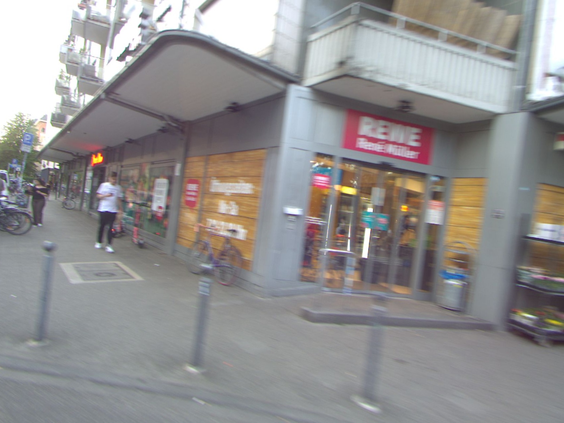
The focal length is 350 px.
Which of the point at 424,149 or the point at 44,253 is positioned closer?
the point at 424,149

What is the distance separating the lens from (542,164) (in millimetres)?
5581

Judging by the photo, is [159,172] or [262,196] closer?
[262,196]

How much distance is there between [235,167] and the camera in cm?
699

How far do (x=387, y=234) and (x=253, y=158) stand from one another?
3520 mm

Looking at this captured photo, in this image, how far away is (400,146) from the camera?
6271 millimetres

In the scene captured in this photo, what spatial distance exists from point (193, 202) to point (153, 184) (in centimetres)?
327

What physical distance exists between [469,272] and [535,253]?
1.07m

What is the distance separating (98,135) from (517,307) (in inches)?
579

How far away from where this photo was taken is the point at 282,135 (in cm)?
581

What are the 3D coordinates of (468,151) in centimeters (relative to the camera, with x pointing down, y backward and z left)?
(-106, -632, -343)

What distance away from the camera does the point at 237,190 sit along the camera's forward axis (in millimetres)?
6857

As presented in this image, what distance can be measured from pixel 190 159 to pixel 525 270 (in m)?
7.40

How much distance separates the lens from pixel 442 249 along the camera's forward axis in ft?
21.3

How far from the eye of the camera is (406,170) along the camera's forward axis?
6.36m

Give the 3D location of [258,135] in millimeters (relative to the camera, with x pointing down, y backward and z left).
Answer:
(-1330, -6387, 427)

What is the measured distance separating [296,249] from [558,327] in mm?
4102

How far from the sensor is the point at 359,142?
6.08m

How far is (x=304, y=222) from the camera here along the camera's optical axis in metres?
5.88

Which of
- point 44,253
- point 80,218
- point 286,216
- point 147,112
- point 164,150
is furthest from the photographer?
point 80,218

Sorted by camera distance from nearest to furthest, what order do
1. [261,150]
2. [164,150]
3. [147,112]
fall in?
[261,150]
[147,112]
[164,150]

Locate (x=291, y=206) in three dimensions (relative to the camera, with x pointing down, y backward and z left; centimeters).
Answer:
(-7, -582, -16)

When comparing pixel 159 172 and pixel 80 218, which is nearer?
pixel 159 172
